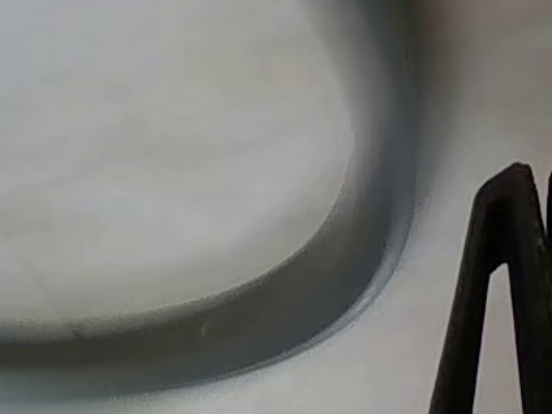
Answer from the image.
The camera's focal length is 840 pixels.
What's the distance to point (169,50) from the camera position? Use meters. Round it.
0.18
Say whether point (491,111) is located less than 0.08 meters from the camera that shot this.
no
camera distance: point (182,218) less than point (102,25)?
no
distance camera point (25,126)
Use meters. Round it.
0.20
